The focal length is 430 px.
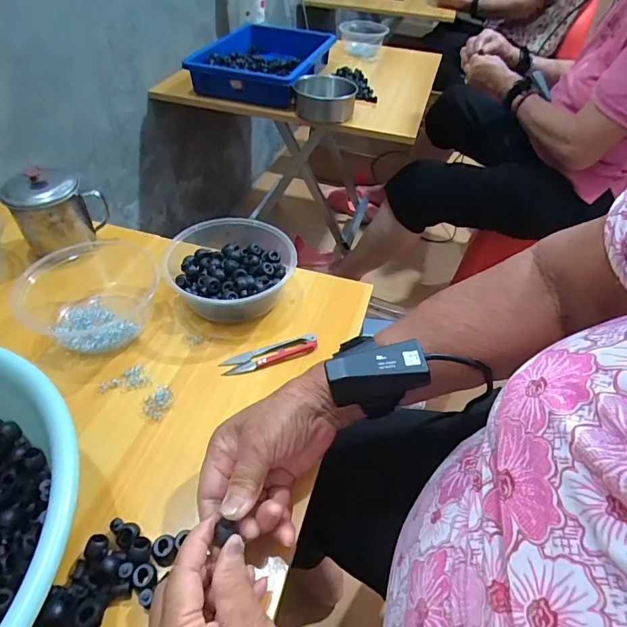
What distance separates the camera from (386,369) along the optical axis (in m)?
0.291

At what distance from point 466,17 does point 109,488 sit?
1.983 meters

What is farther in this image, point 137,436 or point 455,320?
point 137,436

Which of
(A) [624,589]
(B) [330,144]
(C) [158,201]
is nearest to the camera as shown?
(A) [624,589]

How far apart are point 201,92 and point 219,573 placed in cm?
90.9

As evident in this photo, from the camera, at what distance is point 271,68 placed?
1.005 meters

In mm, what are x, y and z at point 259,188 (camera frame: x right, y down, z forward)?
(-208, -479, 1649)

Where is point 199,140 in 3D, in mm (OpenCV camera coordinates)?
(-287, -437, 1088)

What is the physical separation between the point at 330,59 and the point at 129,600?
1208 millimetres

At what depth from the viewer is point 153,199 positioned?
108.9 cm

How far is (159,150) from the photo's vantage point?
3.344 ft

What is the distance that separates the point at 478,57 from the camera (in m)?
0.922

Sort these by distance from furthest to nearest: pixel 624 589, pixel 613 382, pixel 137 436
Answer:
pixel 137 436 → pixel 613 382 → pixel 624 589

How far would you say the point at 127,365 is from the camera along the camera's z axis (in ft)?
1.434

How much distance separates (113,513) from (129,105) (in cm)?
81.8

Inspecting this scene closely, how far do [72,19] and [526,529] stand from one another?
35.26 inches

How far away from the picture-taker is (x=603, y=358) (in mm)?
200

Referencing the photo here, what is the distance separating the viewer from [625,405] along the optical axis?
6.82 inches

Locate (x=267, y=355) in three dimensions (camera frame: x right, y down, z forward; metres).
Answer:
(-0.047, 0.044, 0.448)

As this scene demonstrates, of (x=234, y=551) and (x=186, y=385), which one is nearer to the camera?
(x=234, y=551)

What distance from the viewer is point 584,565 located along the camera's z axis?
0.165 m

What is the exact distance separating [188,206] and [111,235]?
27.91 inches
